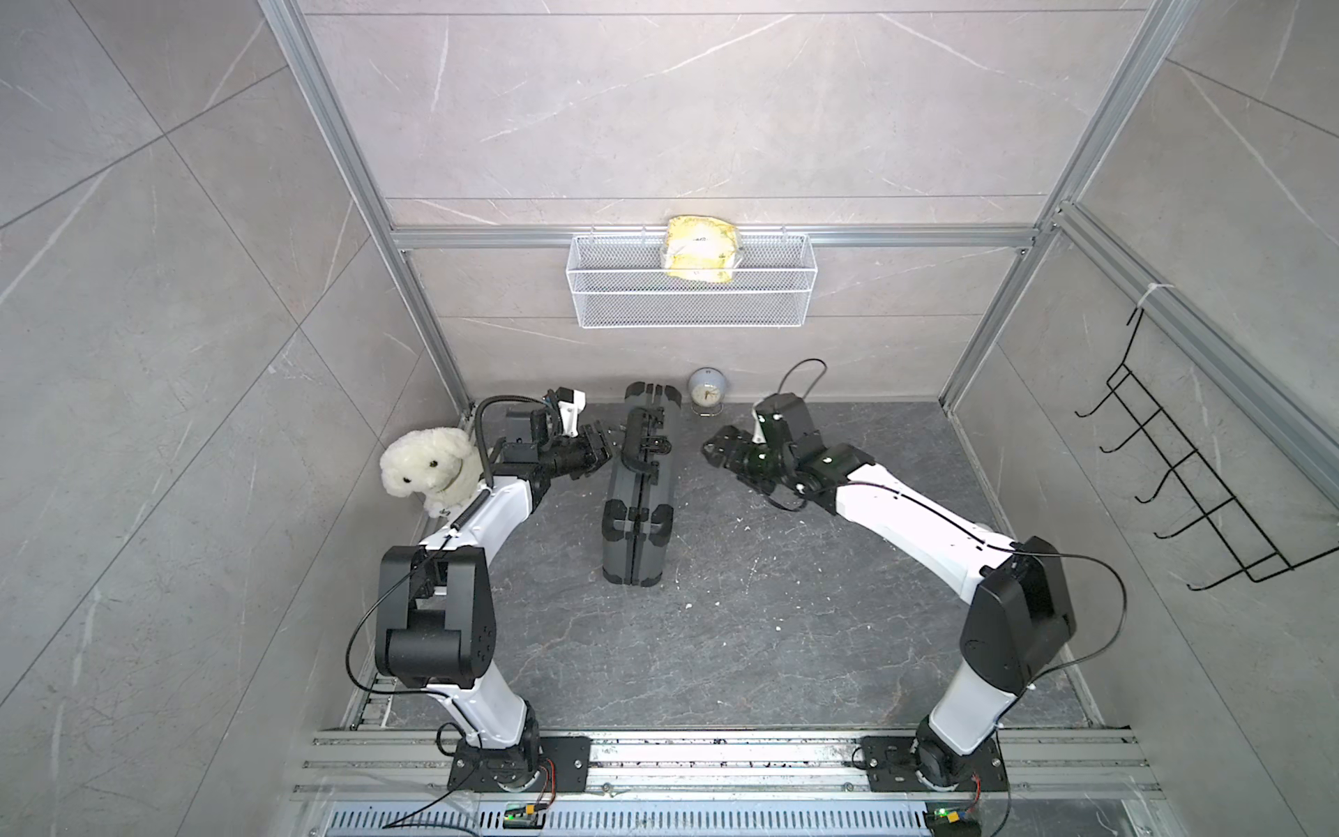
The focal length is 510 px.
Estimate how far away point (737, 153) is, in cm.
83.9
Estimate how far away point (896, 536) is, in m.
0.56
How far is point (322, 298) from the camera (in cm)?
79.3
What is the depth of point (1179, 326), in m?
0.67
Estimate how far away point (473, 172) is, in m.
0.87
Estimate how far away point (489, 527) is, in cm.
56.0
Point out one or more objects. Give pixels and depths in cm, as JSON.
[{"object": "yellow cloth bundle", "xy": [699, 247], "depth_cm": 87.1}, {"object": "aluminium base rail", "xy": [337, 766], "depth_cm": 76.6}, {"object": "white wire mesh basket", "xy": [611, 280], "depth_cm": 91.8}, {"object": "black wire hook rack", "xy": [1259, 559], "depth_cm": 59.3}]
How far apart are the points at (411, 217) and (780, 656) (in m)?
1.02
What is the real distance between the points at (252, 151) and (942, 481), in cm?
128.7
